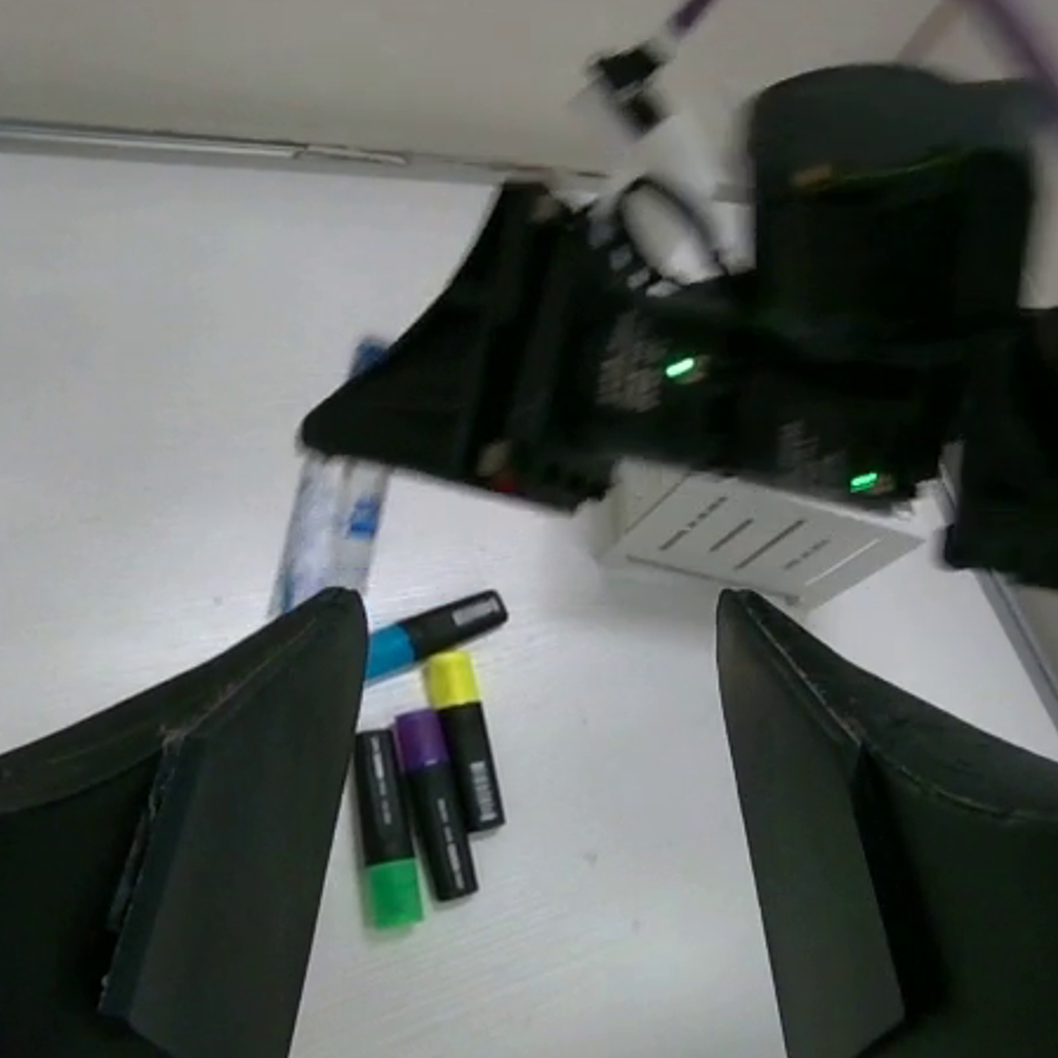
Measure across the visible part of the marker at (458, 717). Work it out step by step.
Actual span: about 10.4 cm
Edge pixels: (443, 654), (487, 830)
Span in pixels = sqrt((487 - 443)^2 + (830 - 654)^2) = 181 px
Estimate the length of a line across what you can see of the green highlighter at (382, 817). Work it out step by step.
Actual span: about 10.3 cm
Edge pixels: (370, 730), (398, 926)
Span in pixels = sqrt((398 - 370)^2 + (926 - 730)^2) = 198 px
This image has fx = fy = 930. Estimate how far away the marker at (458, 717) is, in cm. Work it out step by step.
Depth = focal length * actual span / span in pixels = 930 * 10.4 / 181 = 53.4 cm
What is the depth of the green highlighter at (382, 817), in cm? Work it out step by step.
Depth = focal length * actual span / span in pixels = 930 * 10.3 / 198 = 48.4 cm
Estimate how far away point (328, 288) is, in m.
0.664
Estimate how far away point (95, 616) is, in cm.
49.0
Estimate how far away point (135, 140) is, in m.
0.649
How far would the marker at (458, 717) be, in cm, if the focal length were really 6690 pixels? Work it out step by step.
Depth = focal length * actual span / span in pixels = 6690 * 10.4 / 181 = 384.4 cm
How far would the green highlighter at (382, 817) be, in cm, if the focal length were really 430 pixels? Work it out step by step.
Depth = focal length * actual span / span in pixels = 430 * 10.3 / 198 = 22.4 cm
